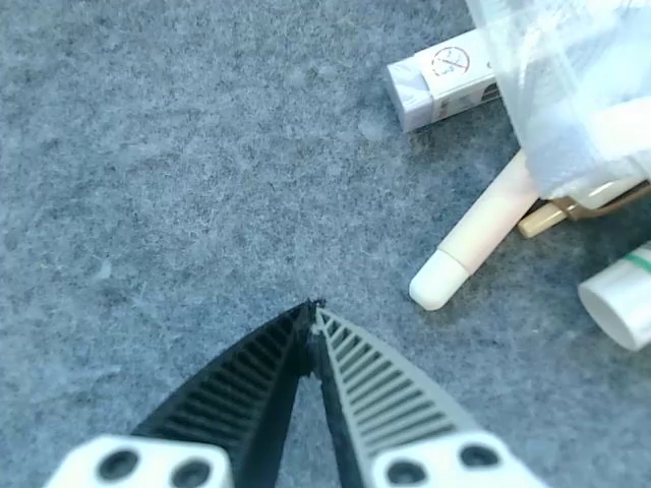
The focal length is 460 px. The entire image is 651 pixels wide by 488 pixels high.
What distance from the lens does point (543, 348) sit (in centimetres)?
12.9

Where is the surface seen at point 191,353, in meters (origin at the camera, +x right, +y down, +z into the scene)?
(-0.041, 0.033, 0.145)

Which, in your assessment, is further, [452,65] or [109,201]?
[109,201]

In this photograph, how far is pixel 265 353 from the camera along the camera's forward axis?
10.7cm

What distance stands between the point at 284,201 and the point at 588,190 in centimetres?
8.5

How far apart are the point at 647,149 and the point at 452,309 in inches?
2.44

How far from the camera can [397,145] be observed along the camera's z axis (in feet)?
0.472

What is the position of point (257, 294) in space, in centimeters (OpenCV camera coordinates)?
(-2.1, 1.5, 14.4)

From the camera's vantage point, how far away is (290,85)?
15.3cm

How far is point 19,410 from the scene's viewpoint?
0.497ft

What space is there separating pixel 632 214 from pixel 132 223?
153 millimetres

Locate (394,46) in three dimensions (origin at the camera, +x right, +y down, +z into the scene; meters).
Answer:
(0.023, -0.065, 0.149)

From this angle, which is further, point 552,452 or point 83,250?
point 83,250

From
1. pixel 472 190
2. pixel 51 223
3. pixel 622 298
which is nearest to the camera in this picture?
pixel 622 298

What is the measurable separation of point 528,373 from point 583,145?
0.208ft

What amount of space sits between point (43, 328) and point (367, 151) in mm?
123

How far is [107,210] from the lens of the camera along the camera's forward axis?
15.7 cm

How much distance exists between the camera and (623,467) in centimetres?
12.1

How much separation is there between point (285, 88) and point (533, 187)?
0.084 metres

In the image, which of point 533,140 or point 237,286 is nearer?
point 533,140

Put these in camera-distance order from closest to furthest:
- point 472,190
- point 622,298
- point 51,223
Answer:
point 622,298 < point 472,190 < point 51,223

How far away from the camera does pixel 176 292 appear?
0.488 feet

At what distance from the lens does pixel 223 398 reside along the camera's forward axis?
0.295ft
